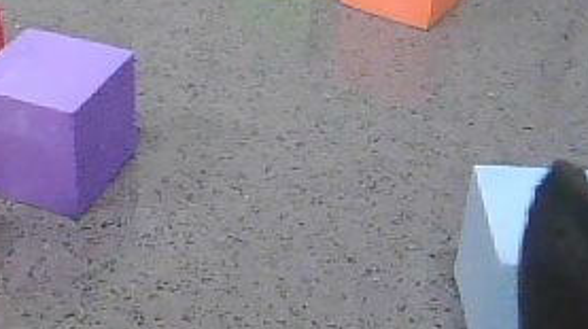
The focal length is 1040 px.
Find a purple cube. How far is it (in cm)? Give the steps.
Location: (52, 117)
Endpoints: (29, 202), (66, 36)
Span in pixels = √((66 - 29)² + (202 - 36)²) = 170 px
Actual span ≈ 8.1 cm
Distance from the camera = focal length · actual span / span in pixels = 1040 · 8.1 / 170 = 49.6 cm
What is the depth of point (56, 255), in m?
0.463
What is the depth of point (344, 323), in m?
0.432
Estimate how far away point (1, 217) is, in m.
0.485
